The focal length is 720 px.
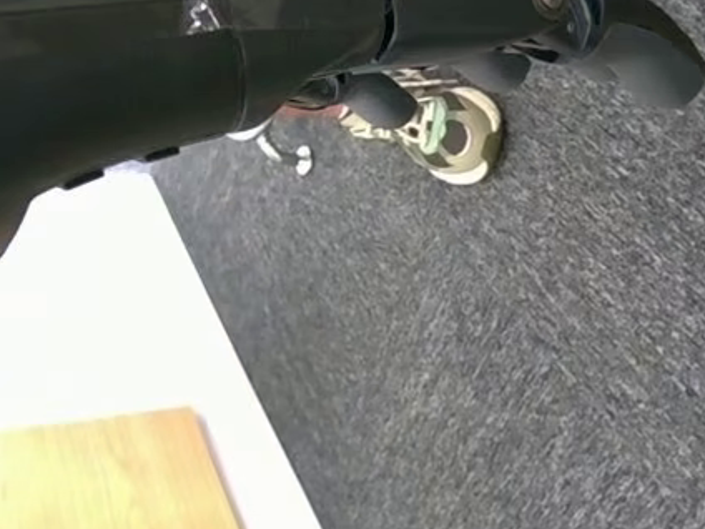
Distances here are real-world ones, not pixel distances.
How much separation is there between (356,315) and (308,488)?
273 millimetres

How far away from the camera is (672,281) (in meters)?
0.65

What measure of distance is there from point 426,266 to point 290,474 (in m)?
0.45

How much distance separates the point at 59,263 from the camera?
140.0 centimetres

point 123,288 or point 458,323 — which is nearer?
point 458,323

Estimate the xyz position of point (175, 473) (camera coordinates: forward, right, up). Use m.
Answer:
(1.119, -0.257, -0.311)

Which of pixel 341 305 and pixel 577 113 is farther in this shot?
pixel 341 305

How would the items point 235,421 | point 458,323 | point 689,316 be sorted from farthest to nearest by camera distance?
point 235,421 → point 458,323 → point 689,316

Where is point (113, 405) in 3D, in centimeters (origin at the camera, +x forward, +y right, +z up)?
(118.1, -35.9, -21.8)

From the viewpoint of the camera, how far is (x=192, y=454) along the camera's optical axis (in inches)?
45.56

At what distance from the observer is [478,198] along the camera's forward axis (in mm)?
865

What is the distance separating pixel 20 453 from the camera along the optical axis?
1.05 metres

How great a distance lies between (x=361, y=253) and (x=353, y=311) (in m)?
0.08

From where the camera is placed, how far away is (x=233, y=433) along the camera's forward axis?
1212mm

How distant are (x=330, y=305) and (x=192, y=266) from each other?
0.50m

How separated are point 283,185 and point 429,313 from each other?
418mm

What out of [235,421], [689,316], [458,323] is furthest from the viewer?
[235,421]

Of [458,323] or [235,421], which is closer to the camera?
[458,323]

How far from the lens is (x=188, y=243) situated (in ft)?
4.88

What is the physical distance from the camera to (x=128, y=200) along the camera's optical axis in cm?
163.0

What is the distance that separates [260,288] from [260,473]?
29.9 centimetres

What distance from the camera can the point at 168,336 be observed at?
1346 mm

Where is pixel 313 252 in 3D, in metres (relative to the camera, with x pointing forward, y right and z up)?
(1.132, -0.054, 0.018)
